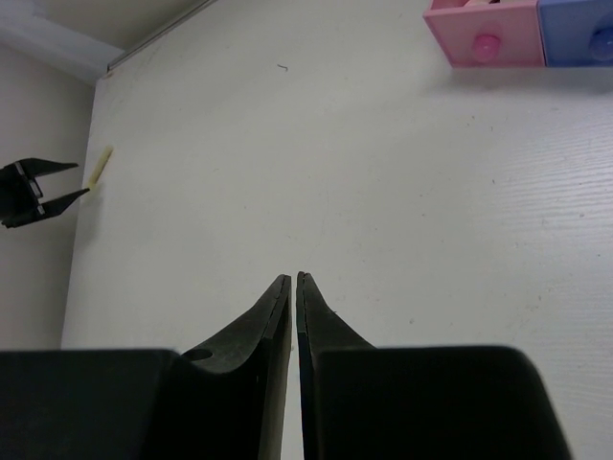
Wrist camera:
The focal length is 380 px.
is the pink bin at pixel (496, 34) left of the jaws
=> No.
How much approach distance remains between the fingertips and the pink bin at pixel (496, 34) (millimeters)?
=> 198 mm.
